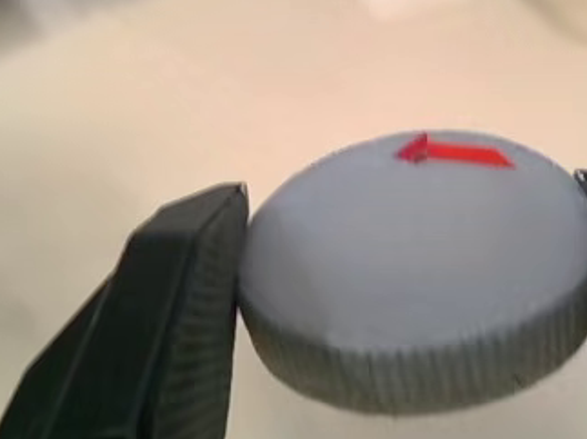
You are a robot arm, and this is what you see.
Where along the depth axis is pixel (x=338, y=352), counting from the camera? Roughly is fine. Reply in plain English. Answer: The camera sees pixel (x=338, y=352) at a depth of 3 inches.
How far does the camera sit from pixel (x=407, y=225)? Roughly is fine. Reply in plain English. Answer: The distance from the camera to pixel (x=407, y=225) is 4 inches.
Is pixel (x=442, y=169) at less than 6 inches from the camera? Answer: Yes.
Could you estimate how far pixel (x=371, y=302) is from the camera? Roughly is fine. Reply in plain English. Answer: In camera coordinates, pixel (x=371, y=302) has a depth of 3 inches.
